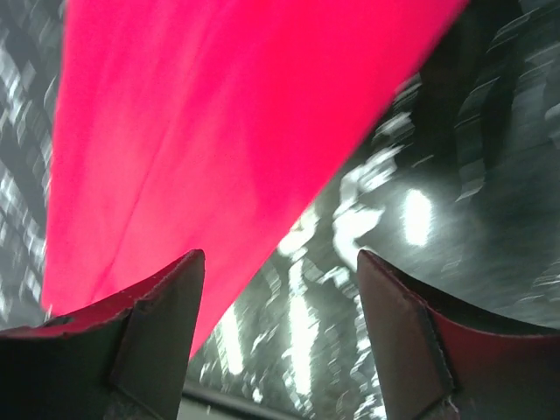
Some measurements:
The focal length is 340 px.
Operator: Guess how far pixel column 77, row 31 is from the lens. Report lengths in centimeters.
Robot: Approximately 21.3 cm
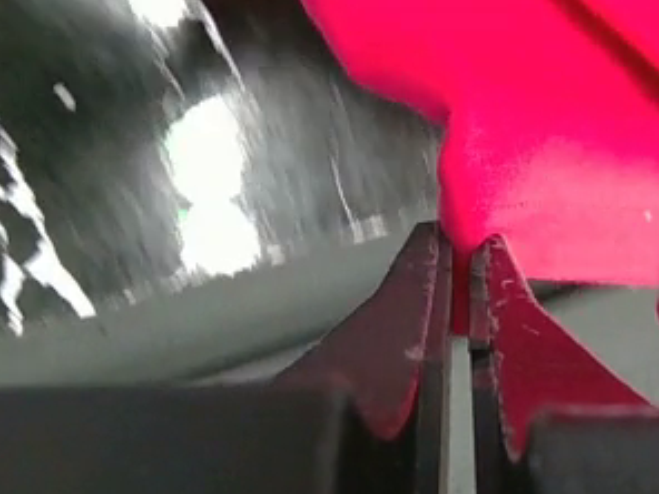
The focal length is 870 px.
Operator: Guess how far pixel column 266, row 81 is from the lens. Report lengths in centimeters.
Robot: Approximately 21.7 cm
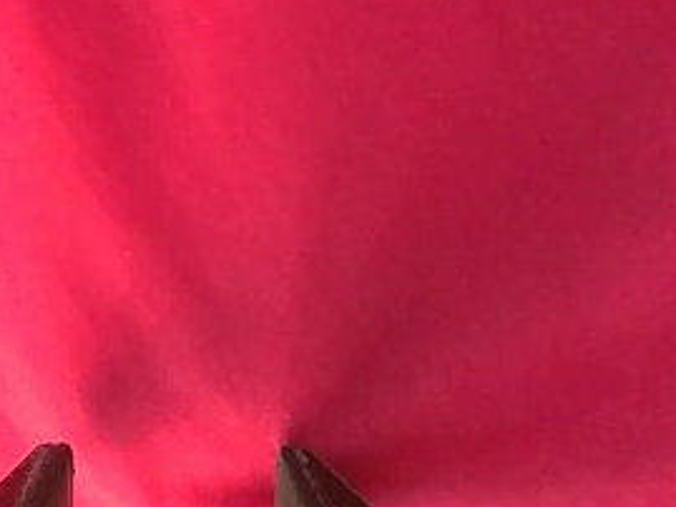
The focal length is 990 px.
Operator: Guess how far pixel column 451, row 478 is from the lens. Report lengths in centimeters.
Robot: Approximately 13.8 cm
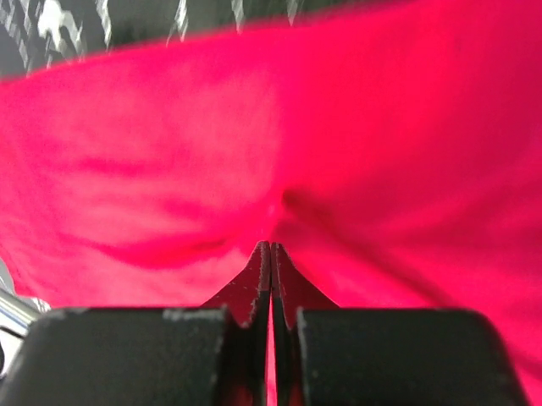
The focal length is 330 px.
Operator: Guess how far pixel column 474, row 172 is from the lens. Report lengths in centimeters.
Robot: Approximately 10.6 cm
